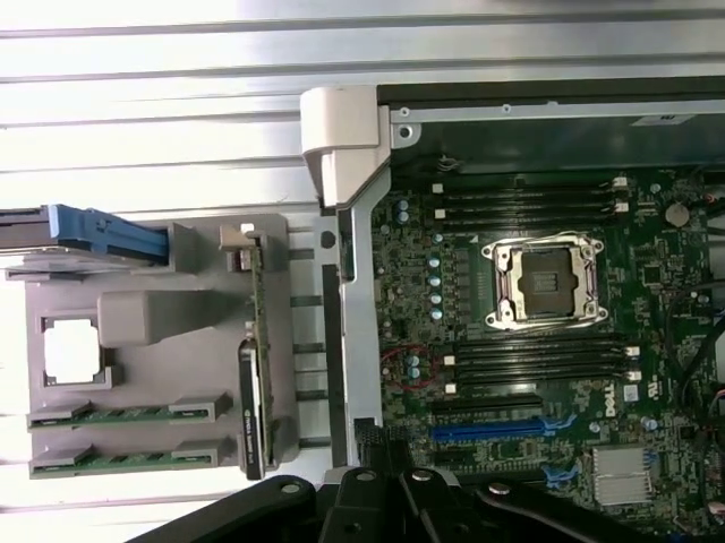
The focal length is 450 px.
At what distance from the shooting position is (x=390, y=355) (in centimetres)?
36.0

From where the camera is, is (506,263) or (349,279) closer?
(349,279)

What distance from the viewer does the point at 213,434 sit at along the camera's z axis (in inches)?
14.26

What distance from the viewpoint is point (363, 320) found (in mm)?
216

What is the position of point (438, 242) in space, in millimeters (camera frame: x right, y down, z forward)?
(63, -28, 363)

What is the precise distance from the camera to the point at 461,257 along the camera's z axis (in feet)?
1.177

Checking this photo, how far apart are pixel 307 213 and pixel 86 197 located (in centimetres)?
18.8

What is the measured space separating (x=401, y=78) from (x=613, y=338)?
0.932ft

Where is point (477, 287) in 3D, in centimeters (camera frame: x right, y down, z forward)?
(9.4, 0.9, 36.4)

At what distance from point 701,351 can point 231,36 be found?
1.533 ft

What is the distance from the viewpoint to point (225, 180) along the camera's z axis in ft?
1.251

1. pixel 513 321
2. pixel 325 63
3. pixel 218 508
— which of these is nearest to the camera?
pixel 218 508

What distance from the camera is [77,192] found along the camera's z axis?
0.376 metres

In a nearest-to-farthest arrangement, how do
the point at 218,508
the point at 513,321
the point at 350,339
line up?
the point at 218,508 < the point at 350,339 < the point at 513,321

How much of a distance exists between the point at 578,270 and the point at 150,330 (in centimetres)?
31.7

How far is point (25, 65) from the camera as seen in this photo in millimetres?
378

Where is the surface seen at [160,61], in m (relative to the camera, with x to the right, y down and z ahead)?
(-0.174, -0.187, 0.382)

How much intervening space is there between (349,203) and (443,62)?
0.786 ft

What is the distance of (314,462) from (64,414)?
19.9 centimetres

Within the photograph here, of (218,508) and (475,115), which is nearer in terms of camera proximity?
(218,508)

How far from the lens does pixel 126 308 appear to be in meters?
0.230

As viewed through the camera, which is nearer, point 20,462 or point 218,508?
point 218,508

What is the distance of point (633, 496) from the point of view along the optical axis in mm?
357
